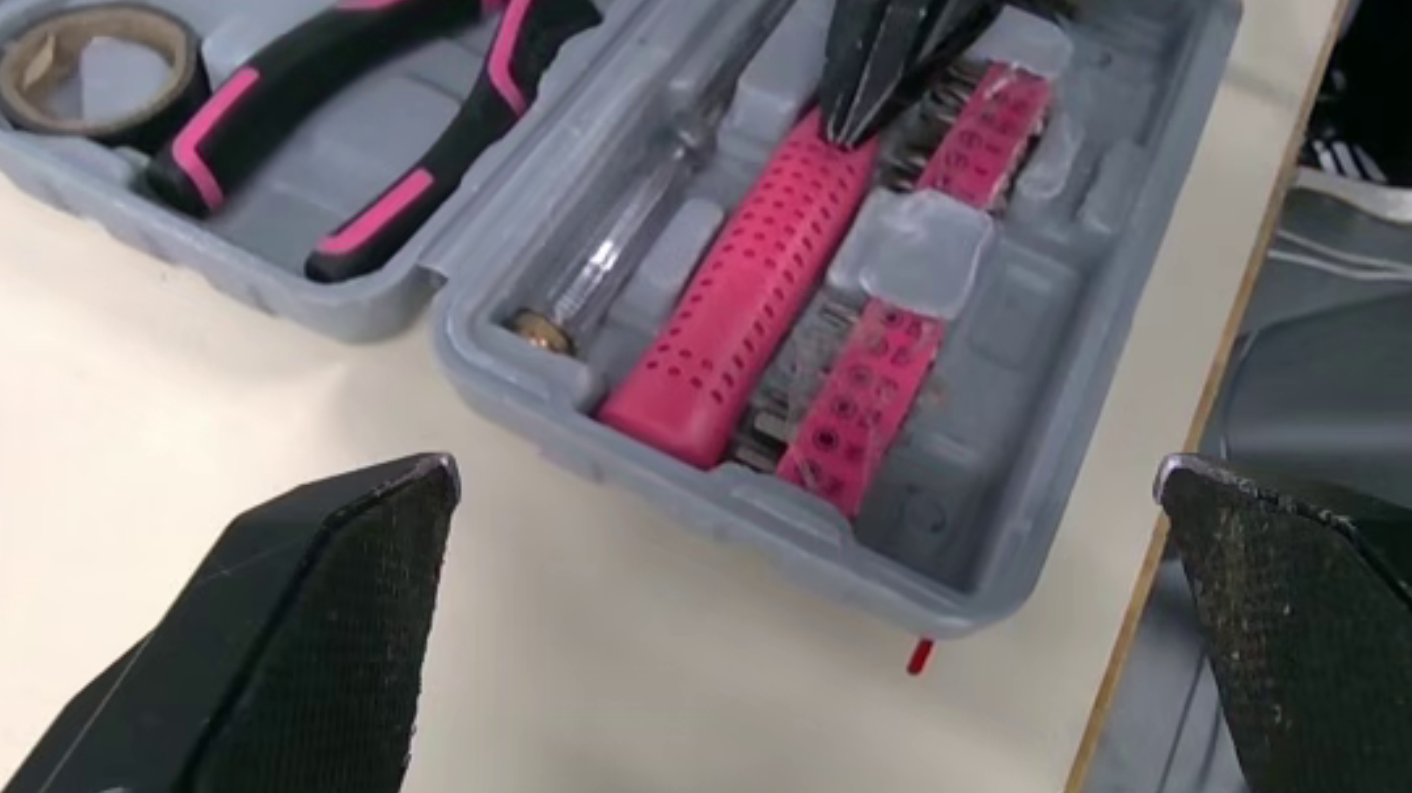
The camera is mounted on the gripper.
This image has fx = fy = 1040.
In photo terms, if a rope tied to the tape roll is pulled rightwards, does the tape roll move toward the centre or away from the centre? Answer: toward the centre
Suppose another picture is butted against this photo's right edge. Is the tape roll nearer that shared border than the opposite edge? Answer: no
